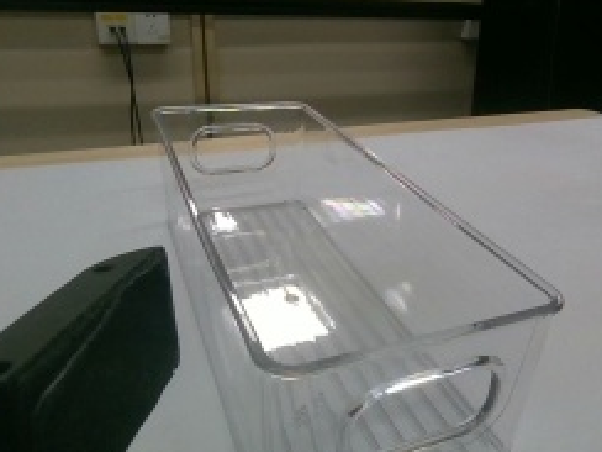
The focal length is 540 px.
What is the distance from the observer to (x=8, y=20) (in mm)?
1304

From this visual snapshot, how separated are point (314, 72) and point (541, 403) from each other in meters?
1.623

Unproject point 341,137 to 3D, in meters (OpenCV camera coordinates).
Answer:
(0.024, -0.051, 0.309)

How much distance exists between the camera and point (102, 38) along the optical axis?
54.75 inches

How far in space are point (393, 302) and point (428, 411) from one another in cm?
8.1

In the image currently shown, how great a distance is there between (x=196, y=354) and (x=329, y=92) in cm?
161.9

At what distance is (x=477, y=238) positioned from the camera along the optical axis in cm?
19.7

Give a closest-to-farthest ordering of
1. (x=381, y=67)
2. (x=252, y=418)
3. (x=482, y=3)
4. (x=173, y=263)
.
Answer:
(x=252, y=418) < (x=173, y=263) < (x=482, y=3) < (x=381, y=67)

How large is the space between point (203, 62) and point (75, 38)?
0.323 meters

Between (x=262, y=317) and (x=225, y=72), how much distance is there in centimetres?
142.9

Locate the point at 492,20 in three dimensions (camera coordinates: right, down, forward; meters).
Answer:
(0.540, -0.579, 1.452)

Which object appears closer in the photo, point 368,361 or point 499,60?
point 368,361

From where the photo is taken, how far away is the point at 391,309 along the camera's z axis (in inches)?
10.84

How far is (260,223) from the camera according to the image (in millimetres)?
364

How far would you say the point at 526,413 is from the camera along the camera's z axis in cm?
21.2

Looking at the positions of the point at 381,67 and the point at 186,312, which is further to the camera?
the point at 381,67

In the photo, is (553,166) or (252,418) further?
(553,166)

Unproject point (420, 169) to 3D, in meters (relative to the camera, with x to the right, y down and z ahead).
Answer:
(0.108, -0.051, 0.470)

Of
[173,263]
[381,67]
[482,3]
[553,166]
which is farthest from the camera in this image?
[381,67]

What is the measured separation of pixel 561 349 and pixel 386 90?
1.739 metres

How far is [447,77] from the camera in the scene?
1.989 metres

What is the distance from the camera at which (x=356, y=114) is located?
73.76 inches

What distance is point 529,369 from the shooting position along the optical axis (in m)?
0.167
